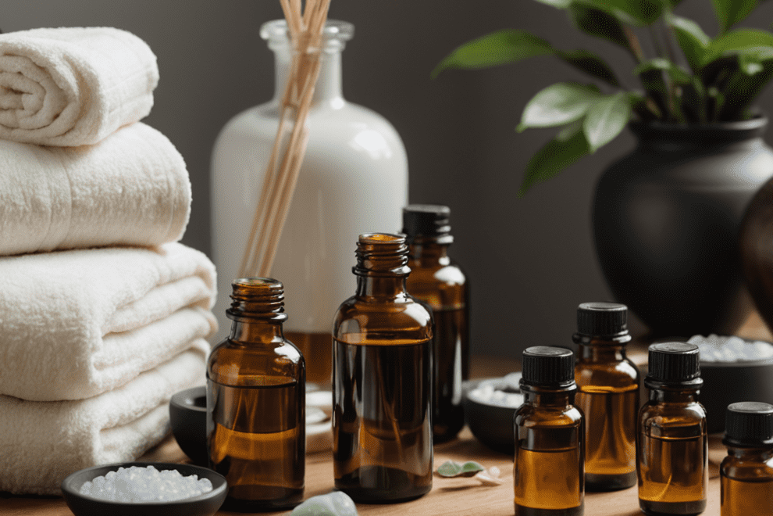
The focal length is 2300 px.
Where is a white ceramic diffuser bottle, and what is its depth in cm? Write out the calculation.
Location: (319, 199)
Edges: (308, 383), (330, 19)
Size in pixels = sqrt((330 - 308)^2 + (383 - 19)^2) = 365 px
Physical size ≈ 17.0 cm
Depth = focal length * physical size / size in pixels = 2300 * 17.0 / 365 = 107.1 cm
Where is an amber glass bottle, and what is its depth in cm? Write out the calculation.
Location: (382, 381)
Edges: (379, 231), (382, 500)
Size in pixels = sqrt((382 - 379)^2 + (500 - 231)^2) = 269 px
Physical size ≈ 11.0 cm
Depth = focal length * physical size / size in pixels = 2300 * 11.0 / 269 = 94.1 cm
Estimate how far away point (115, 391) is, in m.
0.975
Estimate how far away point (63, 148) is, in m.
0.982
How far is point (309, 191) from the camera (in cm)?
106.9
